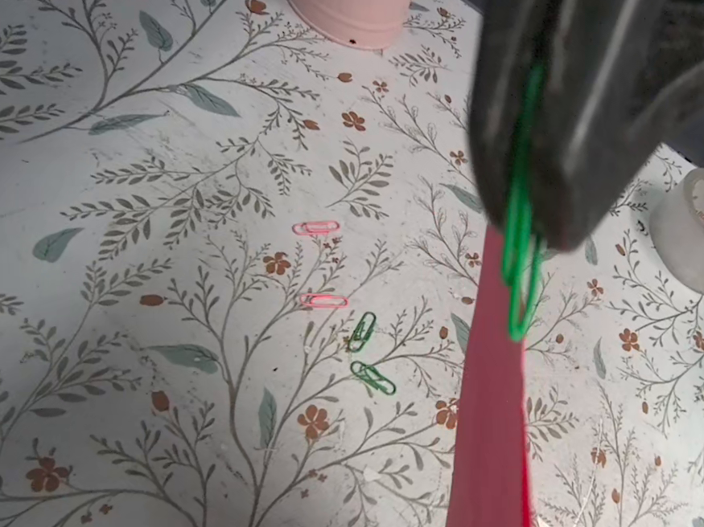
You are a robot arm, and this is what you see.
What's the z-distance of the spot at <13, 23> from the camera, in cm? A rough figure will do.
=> It's 38 cm away.
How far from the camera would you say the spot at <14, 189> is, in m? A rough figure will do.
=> Its depth is about 0.33 m.
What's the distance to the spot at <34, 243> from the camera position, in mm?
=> The camera is 314 mm from the spot at <34, 243>.
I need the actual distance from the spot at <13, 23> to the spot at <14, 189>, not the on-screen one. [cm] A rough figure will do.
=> Roughly 11 cm in a straight line.
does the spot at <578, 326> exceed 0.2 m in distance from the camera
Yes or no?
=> yes
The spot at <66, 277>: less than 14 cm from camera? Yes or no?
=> no
